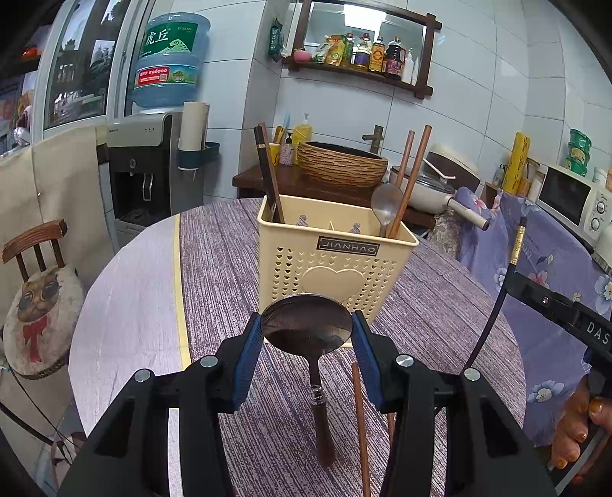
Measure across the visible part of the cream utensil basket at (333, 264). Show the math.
Real span ≈ 13.2 cm
Opposite edges: (257, 250), (405, 265)
Apparent span = sqrt((405 - 257)^2 + (265 - 250)^2) = 149 px
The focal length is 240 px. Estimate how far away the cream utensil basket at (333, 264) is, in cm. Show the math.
Depth = focal length * real span / apparent span = 240 * 13.2 / 149 = 21.3 cm
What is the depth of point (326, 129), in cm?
107.7
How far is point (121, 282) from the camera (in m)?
0.276
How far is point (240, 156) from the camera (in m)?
0.844
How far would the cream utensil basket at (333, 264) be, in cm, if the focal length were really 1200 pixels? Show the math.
Depth = focal length * real span / apparent span = 1200 * 13.2 / 149 = 106.3 cm
